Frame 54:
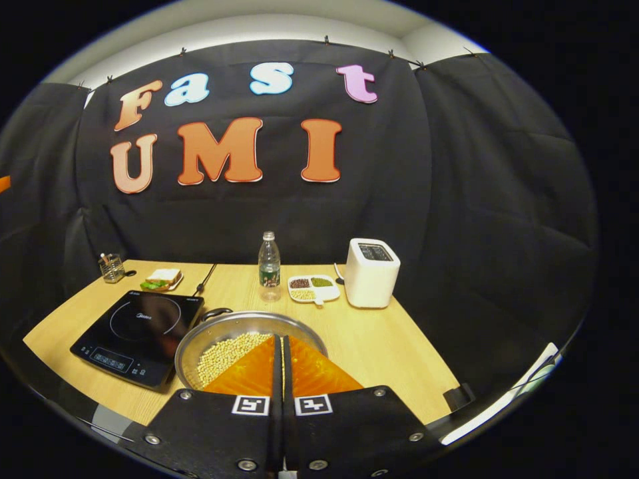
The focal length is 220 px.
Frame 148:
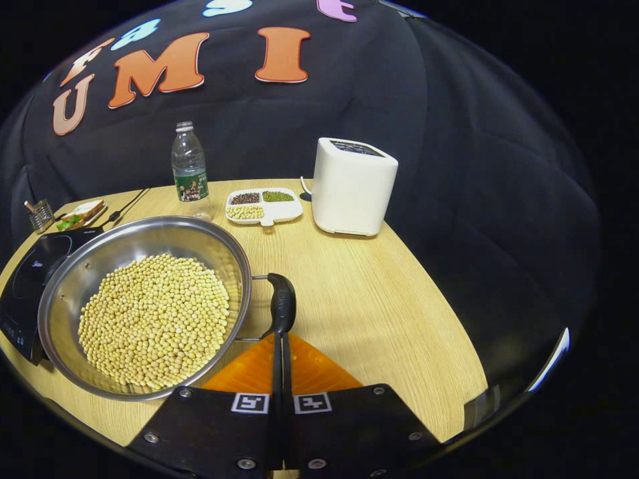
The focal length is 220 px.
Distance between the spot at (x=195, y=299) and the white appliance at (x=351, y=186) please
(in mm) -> about 280 mm
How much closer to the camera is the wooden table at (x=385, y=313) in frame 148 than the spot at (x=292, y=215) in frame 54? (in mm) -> 607 mm
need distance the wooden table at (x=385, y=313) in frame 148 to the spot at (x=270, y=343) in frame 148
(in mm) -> about 175 mm
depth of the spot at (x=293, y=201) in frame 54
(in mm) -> about 837 mm
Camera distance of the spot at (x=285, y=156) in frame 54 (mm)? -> about 770 mm
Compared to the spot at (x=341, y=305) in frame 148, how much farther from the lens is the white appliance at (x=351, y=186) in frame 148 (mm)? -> about 68 mm
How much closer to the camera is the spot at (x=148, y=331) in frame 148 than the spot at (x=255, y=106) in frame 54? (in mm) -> 520 mm
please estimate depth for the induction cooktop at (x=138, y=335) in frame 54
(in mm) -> about 266 mm
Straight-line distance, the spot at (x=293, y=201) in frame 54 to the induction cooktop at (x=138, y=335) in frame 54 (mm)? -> about 737 mm
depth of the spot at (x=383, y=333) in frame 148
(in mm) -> about 219 mm
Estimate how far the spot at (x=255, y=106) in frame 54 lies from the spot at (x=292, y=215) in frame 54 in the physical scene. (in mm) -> about 550 mm
